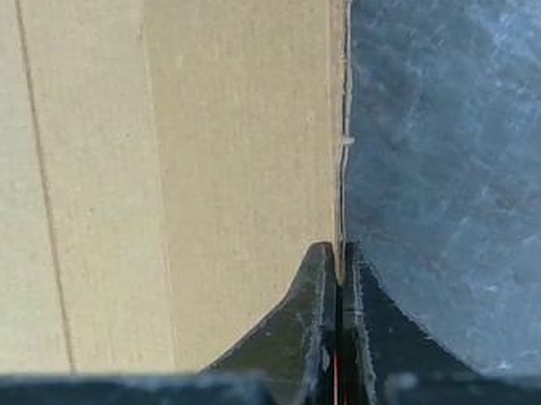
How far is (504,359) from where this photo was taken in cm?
28.3

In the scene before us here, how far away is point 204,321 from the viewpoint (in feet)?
0.864

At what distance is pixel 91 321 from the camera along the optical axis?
269 mm

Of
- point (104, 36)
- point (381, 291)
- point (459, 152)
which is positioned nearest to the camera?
point (381, 291)

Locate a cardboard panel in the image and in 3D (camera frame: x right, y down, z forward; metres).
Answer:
[76, 165], at (-0.075, -0.015, 0.259)

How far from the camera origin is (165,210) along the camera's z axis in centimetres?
25.6

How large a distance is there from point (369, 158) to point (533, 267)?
0.092 meters

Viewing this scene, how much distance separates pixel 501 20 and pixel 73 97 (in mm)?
179

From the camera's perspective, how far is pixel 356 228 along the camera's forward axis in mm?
270

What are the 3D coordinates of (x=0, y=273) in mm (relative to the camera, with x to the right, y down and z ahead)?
(-106, 28, 265)

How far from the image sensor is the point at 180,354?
27.0 cm

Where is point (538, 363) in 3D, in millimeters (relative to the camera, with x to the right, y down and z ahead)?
(125, 76, 284)

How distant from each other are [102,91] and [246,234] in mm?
79

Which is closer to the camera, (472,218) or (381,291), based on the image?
(381,291)

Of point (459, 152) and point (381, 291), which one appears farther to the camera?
point (459, 152)

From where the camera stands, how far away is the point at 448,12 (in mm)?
257

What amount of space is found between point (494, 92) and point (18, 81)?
194 millimetres

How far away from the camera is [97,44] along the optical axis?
0.248 m
